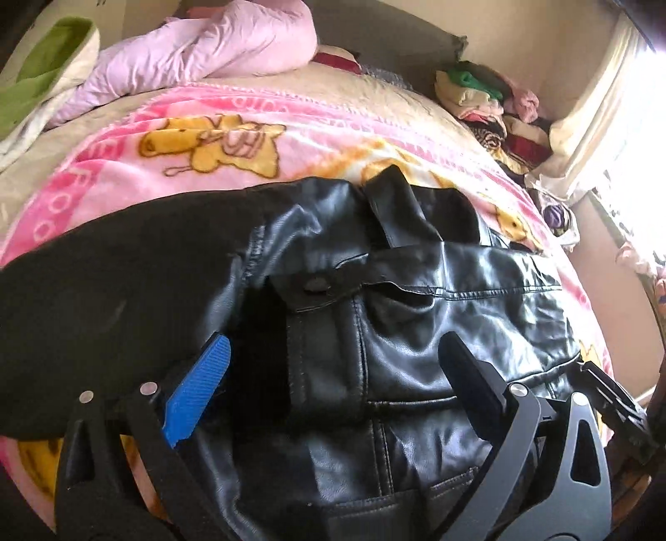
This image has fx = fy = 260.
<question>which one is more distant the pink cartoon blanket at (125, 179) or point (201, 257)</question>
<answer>pink cartoon blanket at (125, 179)</answer>
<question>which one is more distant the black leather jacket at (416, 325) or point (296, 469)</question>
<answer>black leather jacket at (416, 325)</answer>
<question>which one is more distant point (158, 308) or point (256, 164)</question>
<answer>point (256, 164)</answer>
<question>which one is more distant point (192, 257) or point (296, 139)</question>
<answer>point (296, 139)</answer>
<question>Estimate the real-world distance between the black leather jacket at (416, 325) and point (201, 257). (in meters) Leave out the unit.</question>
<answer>0.147</answer>
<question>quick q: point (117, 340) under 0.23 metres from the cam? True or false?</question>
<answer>true</answer>
